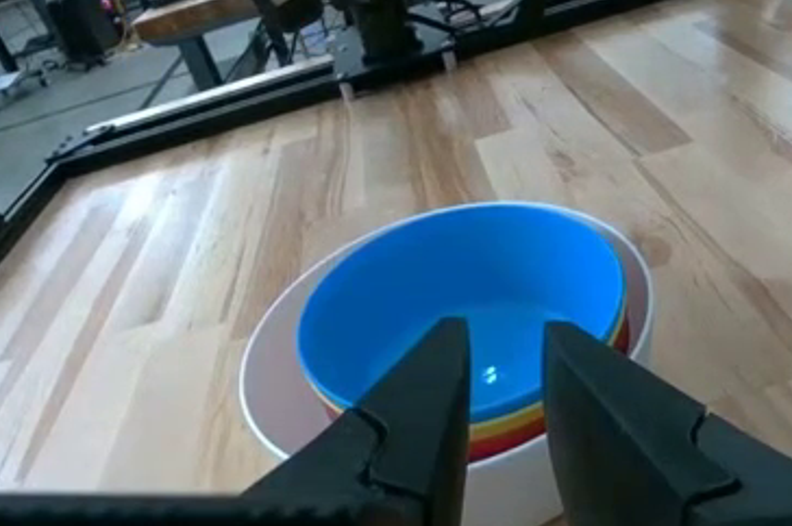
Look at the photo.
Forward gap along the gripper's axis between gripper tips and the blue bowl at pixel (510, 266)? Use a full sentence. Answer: For the fingertips to be even with the blue bowl at pixel (510, 266), the arm must advance 20 centimeters.
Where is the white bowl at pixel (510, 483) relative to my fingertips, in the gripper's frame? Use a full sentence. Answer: The hand-frame displacement from the fingertips to the white bowl at pixel (510, 483) is 1 centimeter to the right, 9 centimeters down and 8 centimeters forward.
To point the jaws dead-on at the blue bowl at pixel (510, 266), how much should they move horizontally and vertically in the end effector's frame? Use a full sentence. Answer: To center the blue bowl at pixel (510, 266) on the tool axis, the gripper moves 2 centimeters right and 6 centimeters down.
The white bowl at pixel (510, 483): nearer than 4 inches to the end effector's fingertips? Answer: No
